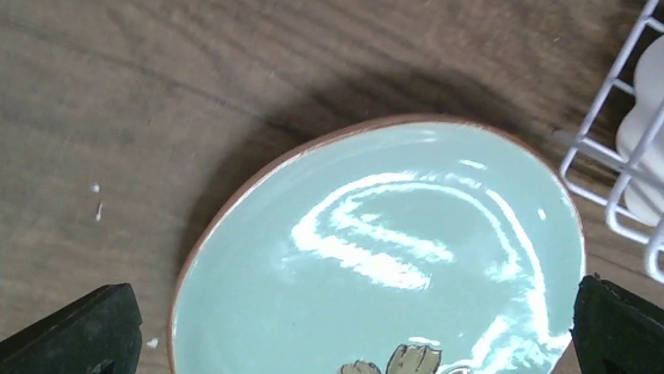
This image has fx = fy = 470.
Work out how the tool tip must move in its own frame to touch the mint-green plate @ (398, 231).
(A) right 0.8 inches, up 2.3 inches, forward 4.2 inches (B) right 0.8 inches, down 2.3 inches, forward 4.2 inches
B
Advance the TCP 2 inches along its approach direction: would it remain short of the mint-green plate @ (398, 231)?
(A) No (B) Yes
B
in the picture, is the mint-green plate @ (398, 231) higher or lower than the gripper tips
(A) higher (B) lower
A
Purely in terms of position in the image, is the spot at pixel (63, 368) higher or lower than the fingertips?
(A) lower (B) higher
A
